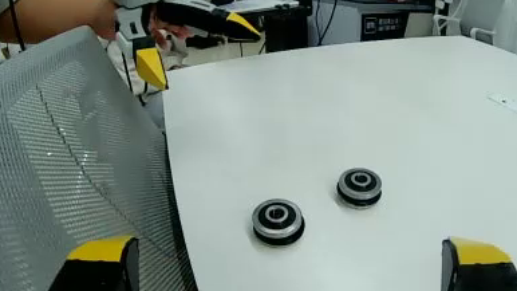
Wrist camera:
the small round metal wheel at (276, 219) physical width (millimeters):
43
